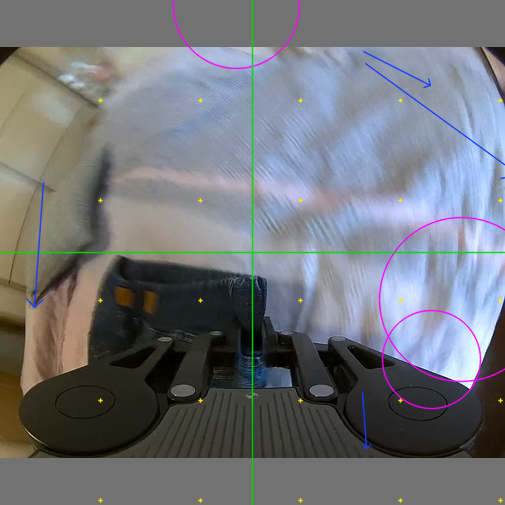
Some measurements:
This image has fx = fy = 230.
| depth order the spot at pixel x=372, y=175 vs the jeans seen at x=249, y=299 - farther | the spot at pixel x=372, y=175 |
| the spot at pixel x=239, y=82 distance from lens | 329 millimetres |
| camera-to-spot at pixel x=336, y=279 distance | 165 millimetres |
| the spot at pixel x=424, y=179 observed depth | 135 millimetres |
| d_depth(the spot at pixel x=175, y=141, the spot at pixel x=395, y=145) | 224 millimetres |
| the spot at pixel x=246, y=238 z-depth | 233 millimetres |
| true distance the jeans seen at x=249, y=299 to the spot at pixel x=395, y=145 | 178 millimetres |
